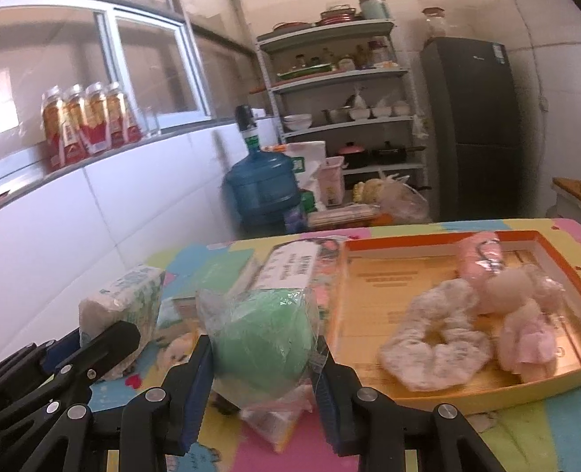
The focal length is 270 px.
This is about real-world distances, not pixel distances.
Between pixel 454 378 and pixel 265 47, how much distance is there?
83.99 inches

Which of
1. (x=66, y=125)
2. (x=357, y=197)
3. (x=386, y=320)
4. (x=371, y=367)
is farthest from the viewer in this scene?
(x=357, y=197)

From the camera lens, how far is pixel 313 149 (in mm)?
1273

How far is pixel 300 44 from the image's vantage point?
5.610ft

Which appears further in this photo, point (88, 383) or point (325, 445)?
point (325, 445)

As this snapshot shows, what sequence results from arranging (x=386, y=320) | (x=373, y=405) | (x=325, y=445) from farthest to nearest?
1. (x=386, y=320)
2. (x=325, y=445)
3. (x=373, y=405)

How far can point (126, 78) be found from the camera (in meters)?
0.623

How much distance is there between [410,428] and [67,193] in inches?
22.67

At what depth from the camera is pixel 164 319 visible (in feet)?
0.914

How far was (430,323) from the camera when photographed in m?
0.199

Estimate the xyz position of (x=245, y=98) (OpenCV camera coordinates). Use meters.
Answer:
(-0.293, -0.997, 1.778)

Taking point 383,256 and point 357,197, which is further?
point 357,197

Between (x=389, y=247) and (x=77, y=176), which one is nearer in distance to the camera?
(x=389, y=247)

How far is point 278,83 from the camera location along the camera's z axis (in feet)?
5.489

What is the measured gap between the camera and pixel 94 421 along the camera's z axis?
0.052 meters

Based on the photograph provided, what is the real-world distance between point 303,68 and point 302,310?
217.2 centimetres

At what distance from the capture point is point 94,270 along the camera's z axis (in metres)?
0.431

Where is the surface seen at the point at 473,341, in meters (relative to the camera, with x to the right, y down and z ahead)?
(0.146, 0.075, 0.168)

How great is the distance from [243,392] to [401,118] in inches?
75.52

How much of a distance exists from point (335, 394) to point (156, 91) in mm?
1068

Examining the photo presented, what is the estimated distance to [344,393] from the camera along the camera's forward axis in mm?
76

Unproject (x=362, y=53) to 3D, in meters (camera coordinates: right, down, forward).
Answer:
(0.588, -1.440, 1.737)

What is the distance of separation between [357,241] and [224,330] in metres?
0.272
